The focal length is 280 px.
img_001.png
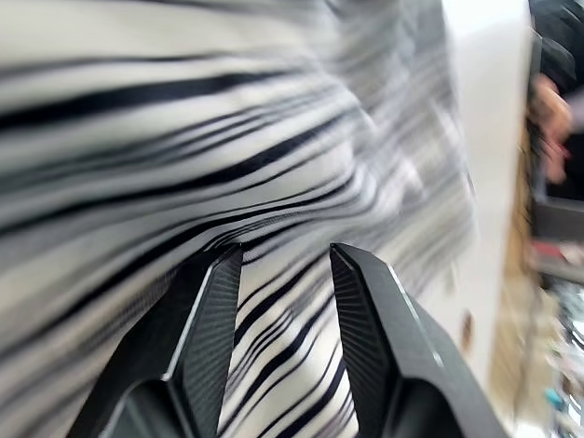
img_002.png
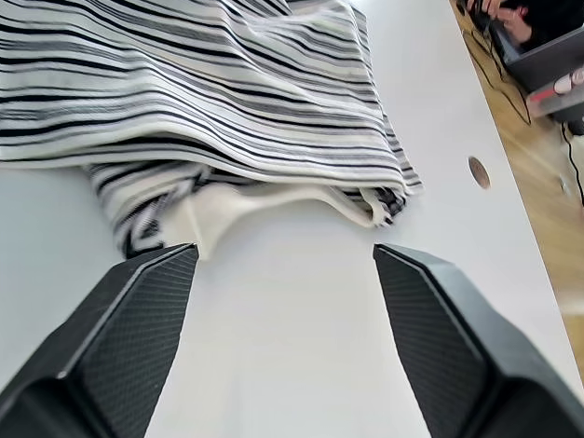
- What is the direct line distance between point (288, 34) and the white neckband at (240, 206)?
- 16.4cm
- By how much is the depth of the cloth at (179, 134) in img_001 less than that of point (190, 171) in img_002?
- 7.4cm
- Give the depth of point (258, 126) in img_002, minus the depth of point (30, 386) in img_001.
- 12.5cm
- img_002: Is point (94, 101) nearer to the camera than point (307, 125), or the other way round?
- point (94, 101)
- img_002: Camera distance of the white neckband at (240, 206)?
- 16.1cm
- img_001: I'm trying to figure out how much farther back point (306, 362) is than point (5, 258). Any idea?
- 5.7cm
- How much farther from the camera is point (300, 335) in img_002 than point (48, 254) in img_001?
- 9.7cm
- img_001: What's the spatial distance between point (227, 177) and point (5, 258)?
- 5.7cm
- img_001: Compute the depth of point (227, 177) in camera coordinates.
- 8.6cm
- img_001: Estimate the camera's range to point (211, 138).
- 8.1cm
